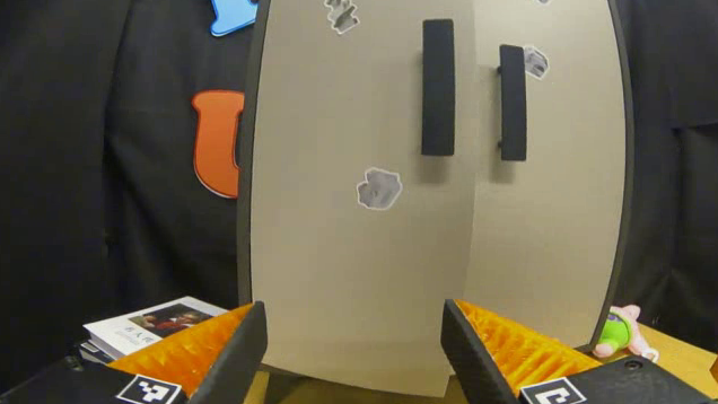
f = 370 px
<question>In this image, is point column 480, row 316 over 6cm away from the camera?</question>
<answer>yep</answer>
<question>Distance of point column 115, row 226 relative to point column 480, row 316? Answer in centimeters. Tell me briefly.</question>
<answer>Roughly 89.5cm in a straight line.</answer>
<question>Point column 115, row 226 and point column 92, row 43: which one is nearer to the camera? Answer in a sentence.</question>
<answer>Point column 92, row 43 is nearer.</answer>
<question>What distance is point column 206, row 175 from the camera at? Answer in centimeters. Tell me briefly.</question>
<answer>Approximately 80.4cm.</answer>
